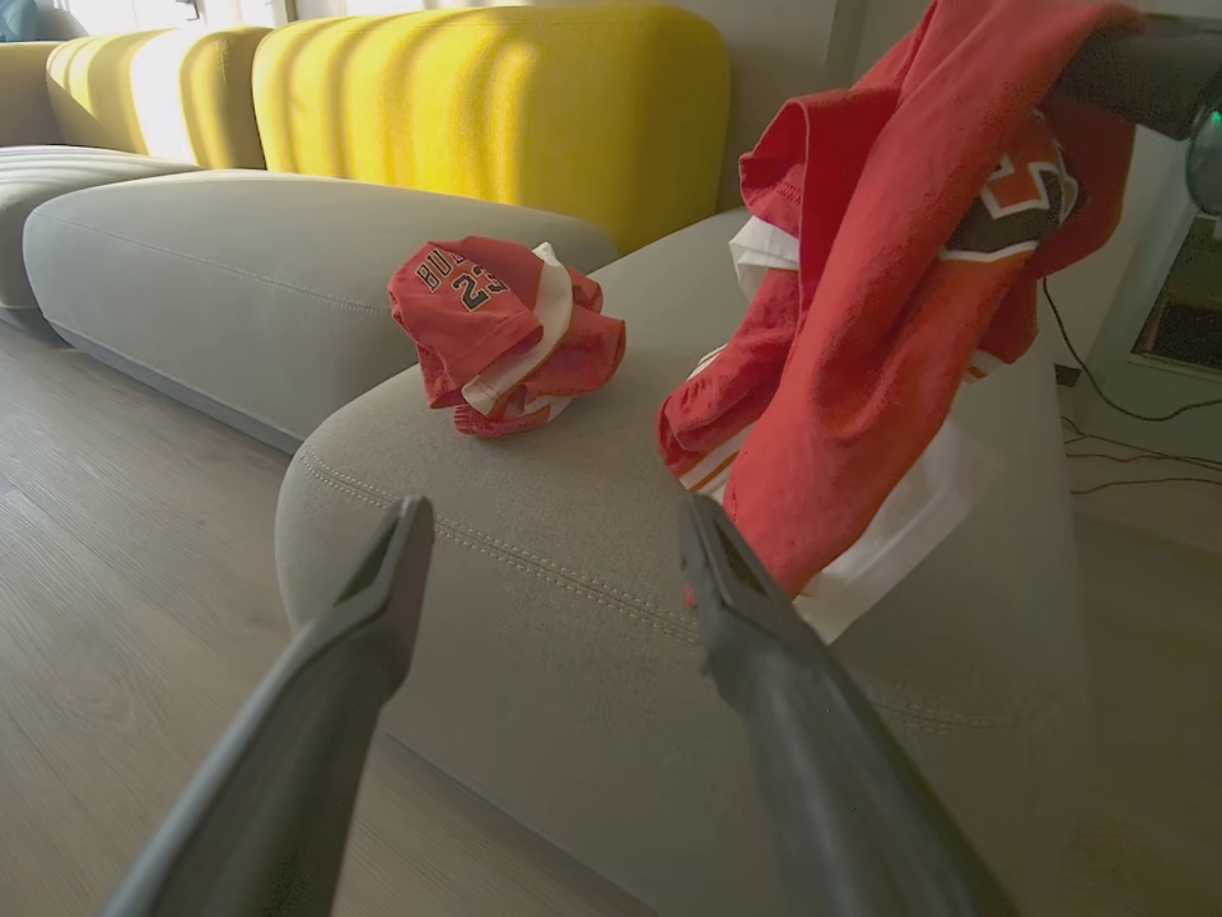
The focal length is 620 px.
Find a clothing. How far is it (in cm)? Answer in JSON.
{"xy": [494, 310], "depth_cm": 42.3}
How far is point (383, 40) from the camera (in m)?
1.30
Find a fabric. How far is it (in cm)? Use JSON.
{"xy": [545, 106], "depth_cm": 112.0}
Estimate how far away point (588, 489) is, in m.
0.42
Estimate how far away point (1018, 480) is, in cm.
44.0
